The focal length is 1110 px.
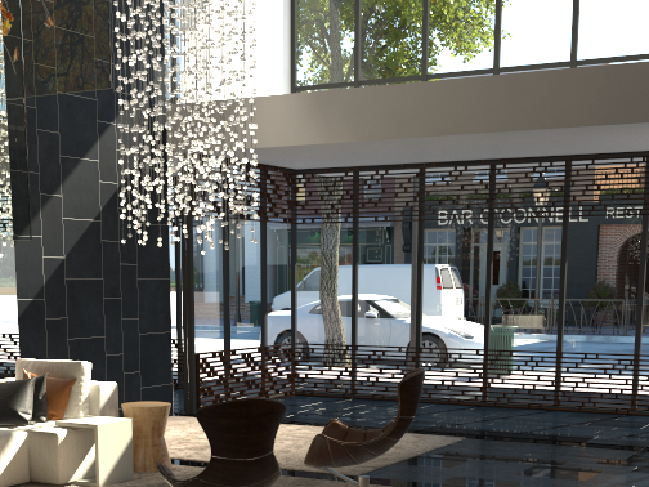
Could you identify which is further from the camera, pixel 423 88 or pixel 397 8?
pixel 397 8

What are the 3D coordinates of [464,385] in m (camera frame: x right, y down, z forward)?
(1.66, 1.66, 13.19)

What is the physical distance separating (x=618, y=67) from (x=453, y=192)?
345 centimetres

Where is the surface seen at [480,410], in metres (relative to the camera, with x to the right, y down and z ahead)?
(1.80, 1.89, 12.73)

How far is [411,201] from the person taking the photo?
13.6m

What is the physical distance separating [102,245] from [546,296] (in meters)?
5.03

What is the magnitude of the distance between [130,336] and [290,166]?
350cm

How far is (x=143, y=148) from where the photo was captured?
10628 mm

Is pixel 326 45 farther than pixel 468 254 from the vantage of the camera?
Yes

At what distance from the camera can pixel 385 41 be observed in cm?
1391

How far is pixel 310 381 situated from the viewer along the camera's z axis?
558 inches

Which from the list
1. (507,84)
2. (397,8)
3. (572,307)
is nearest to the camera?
(507,84)

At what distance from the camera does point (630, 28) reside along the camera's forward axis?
1257 centimetres

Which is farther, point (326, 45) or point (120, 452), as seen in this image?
point (326, 45)

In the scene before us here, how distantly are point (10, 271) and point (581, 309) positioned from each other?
626cm

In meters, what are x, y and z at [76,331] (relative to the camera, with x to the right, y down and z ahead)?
(-2.38, 0.83, 10.74)

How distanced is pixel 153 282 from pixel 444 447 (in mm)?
3760

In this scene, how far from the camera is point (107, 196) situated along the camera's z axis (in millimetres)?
11253

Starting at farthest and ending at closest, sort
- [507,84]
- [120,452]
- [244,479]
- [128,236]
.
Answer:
[128,236] > [507,84] > [120,452] > [244,479]

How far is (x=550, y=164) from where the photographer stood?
12831 mm

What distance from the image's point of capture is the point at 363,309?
13937 mm

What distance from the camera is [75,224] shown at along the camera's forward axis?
35.5ft

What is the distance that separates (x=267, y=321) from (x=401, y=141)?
3339mm
